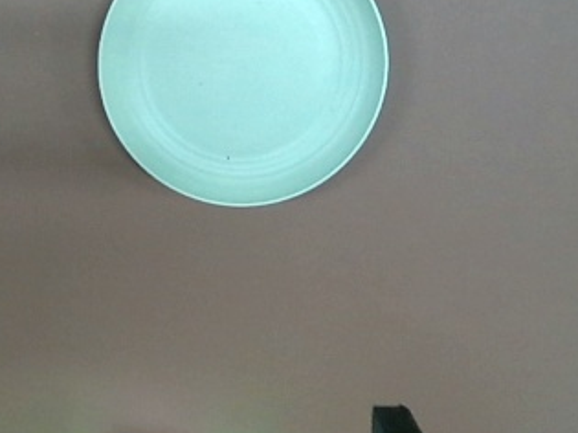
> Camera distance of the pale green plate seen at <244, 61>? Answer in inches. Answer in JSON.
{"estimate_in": 22.1}
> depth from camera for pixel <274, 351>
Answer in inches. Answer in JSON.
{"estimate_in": 26.7}
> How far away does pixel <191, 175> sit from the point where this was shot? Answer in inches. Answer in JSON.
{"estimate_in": 23.2}
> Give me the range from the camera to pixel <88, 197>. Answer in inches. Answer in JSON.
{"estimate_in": 23.8}
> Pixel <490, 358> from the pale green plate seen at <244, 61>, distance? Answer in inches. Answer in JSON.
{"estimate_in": 14.2}
